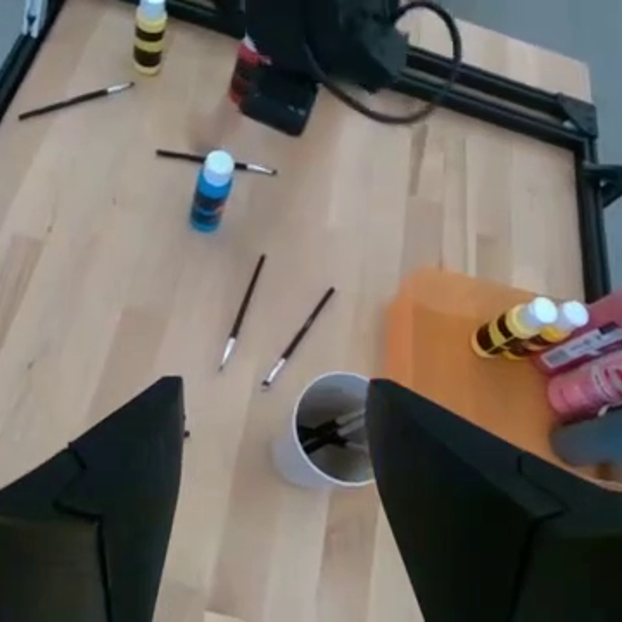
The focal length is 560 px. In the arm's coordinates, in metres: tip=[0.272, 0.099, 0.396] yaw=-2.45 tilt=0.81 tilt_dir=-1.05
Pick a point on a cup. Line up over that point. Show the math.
Cup: at (337, 403)
Going straight down, the gripper lands at: (154, 530)
Error right in the image: about 0.138 m
Error up in the image: about 0.093 m
Image right, in the arm's axes = (cos(yaw), sin(yaw)) = (cos(-2.45), sin(-2.45)) = (-0.770, -0.638)
Image up, in the arm's axes = (-sin(yaw), cos(yaw)) = (0.638, -0.770)
Move = error right * image right + error up * image up = 0.138 * (-0.770, -0.638) + 0.093 * (0.638, -0.770) = (-0.047, -0.160) m
Target = tip + move = (0.272, 0.099) + (-0.047, -0.160) = (0.225, -0.061) m
Length of the move = sqrt((-0.047)^2 + (-0.160)^2) = 0.167 m
Lined up before the move (within 0.02 m)? 0.167 >= 0.02, so no
